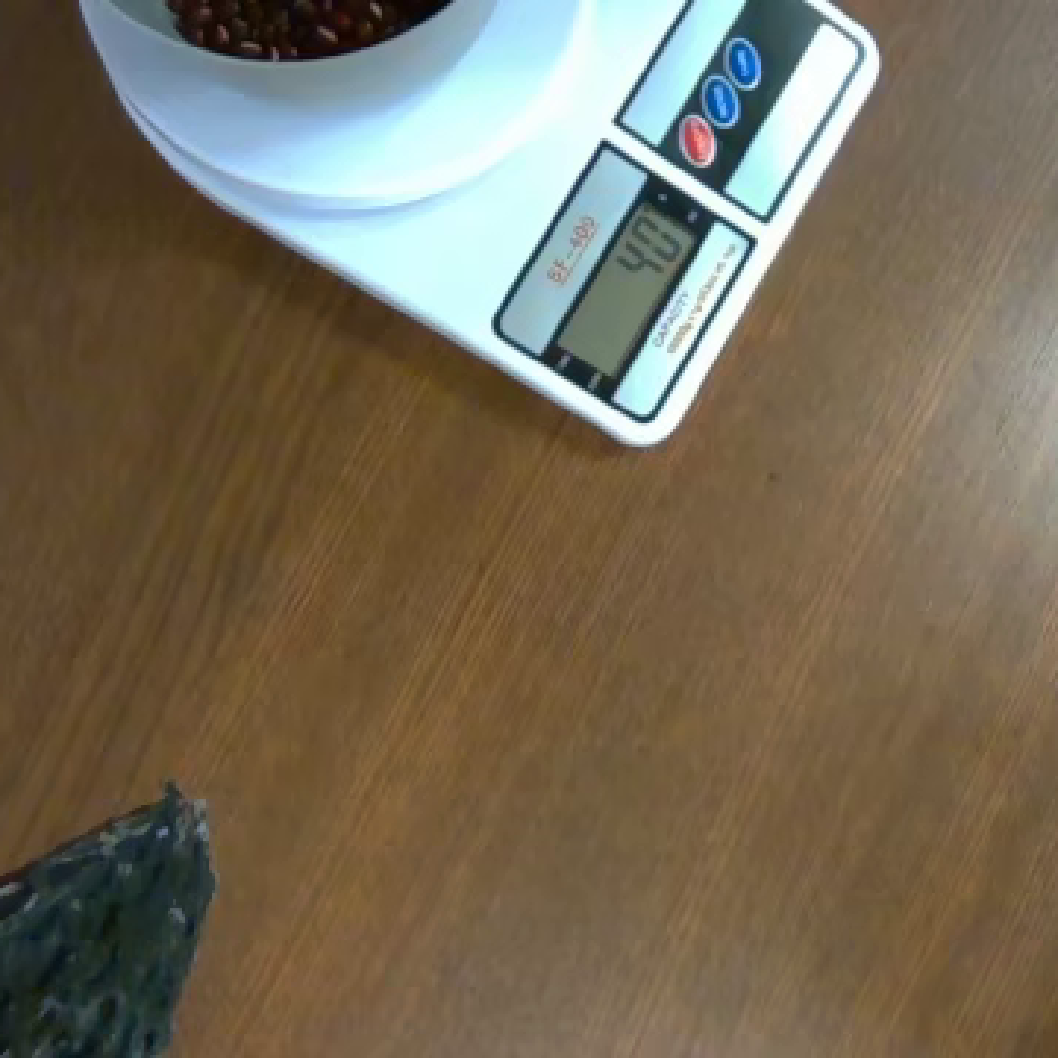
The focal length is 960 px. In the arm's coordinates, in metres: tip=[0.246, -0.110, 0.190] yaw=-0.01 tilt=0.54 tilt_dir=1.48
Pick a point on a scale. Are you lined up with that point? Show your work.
Scale: at (539, 166)
Spot straight below the gripper: (631, 693)
Offset right in the image ≈ -0.031 m
Offset up in the image ≈ 0.156 m
Image right, in the arm's axes = (cos(yaw), sin(yaw)) = (cos(-0.01), sin(-0.01)) = (1.000, -0.010)
Image up, in the arm's axes = (-sin(yaw), cos(yaw)) = (0.010, 1.000)
Move = offset right × image right + offset up × image up = -0.031 × (1.000, -0.010) + 0.156 × (0.010, 1.000) = (-0.029, 0.156) m
New position = tip + move = (0.246, -0.110) + (-0.029, 0.156) = (0.217, 0.046) m
Length of the move = √((-0.029)² + 0.156²) = 0.159 m
Lined up (within 0.02 m)? 0.159 ≥ 0.02, so no
